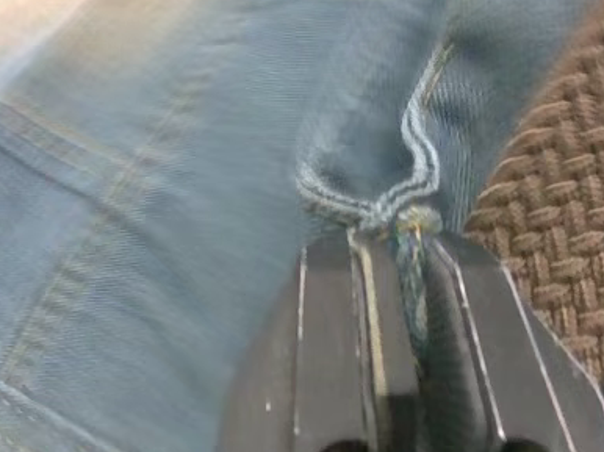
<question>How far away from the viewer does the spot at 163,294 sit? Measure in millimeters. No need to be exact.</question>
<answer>156 millimeters</answer>
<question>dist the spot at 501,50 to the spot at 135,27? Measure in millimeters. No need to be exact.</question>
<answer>141 millimeters</answer>
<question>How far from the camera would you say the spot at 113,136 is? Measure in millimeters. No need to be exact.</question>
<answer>193 millimeters</answer>
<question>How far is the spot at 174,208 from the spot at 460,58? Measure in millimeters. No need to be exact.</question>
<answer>84 millimeters</answer>
